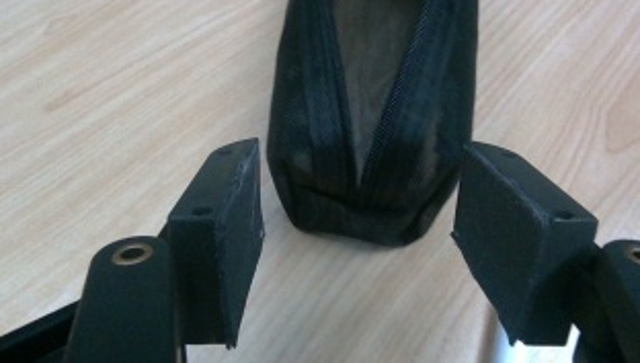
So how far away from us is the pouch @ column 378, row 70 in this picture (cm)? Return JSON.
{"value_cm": 22.6}
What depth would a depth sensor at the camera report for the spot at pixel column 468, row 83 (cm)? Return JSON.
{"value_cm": 15.3}
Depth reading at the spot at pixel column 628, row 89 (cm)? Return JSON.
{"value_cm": 22.1}
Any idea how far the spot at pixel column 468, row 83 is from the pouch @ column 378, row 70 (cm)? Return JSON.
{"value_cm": 7.9}
